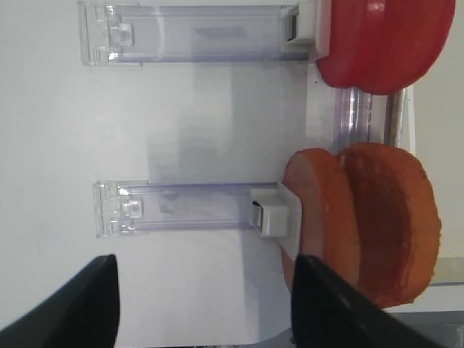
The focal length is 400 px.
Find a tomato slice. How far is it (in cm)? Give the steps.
Location: (417, 24)
Opposite edges: (381, 34), (437, 56)
Size in the image = √((437 − 381)² + (56 − 34)²) = 60 px
Actual size ≈ 2.8 cm
Depth = focal length × actual size ÷ size in the image = 400 × 2.8 ÷ 60 = 18.7 cm
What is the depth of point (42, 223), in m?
0.280
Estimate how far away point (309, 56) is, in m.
0.257
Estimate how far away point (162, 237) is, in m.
0.286
